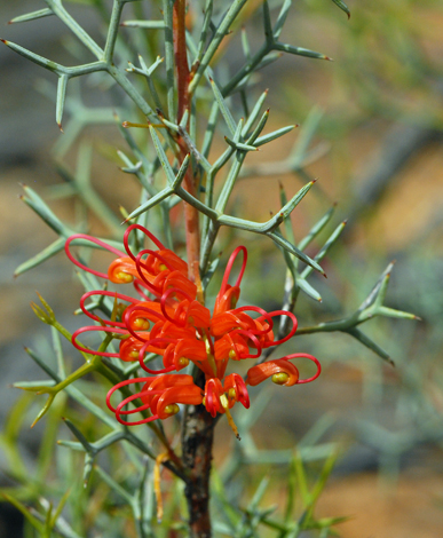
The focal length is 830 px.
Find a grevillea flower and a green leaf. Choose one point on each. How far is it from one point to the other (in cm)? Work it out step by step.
Grevillea flower: pixel (182, 334), depth ~ 15.4 cm
Green leaf: pixel (223, 108), depth ~ 15.0 cm
Offset in the image plane ~ 4.2 cm
Depth offset = 15.4 - 15.0 = 0.4 cm
Straight-line distance = sqrt(offset in the image plane**2 + depth offset**2) = sqrt(4.2**2 + 0.4**2) = 4.2 cm
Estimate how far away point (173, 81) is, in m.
0.16
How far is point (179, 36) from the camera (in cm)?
15.8
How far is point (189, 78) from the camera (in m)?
0.16
